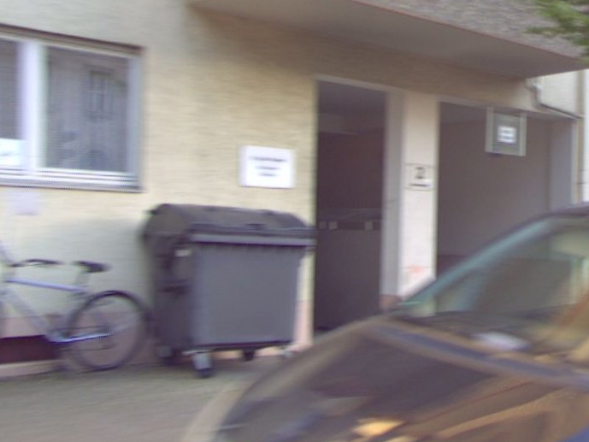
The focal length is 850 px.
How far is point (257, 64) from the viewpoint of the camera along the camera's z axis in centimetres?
892

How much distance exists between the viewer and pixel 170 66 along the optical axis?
838 cm

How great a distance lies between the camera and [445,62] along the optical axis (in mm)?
10371

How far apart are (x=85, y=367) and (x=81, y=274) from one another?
31.1 inches

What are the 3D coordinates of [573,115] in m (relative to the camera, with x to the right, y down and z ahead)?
(4.04, -1.48, 11.87)

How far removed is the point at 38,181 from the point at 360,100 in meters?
7.57

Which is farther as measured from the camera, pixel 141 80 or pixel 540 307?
pixel 141 80

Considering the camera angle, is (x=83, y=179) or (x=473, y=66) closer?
(x=83, y=179)

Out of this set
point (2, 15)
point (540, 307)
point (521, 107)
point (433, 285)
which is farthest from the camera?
point (521, 107)

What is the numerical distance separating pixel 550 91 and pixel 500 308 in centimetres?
890

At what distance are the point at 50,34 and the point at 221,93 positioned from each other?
1628 mm

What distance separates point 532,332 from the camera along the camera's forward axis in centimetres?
391

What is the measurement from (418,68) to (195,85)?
9.59 ft

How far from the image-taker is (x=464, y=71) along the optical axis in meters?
10.6

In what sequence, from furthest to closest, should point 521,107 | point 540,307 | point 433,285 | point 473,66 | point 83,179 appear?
point 521,107
point 473,66
point 83,179
point 540,307
point 433,285

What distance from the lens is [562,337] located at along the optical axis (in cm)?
408

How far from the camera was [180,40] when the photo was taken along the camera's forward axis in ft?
27.8

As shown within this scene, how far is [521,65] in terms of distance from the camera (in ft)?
35.1

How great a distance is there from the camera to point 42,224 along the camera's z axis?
7811mm

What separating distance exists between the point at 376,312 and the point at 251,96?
18.8 ft

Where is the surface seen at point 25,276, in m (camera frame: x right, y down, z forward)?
(-2.11, 0.44, 7.35)

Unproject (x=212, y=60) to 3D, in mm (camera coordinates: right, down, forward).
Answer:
(-759, -1510, 8646)

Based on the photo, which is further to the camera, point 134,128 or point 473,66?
point 473,66
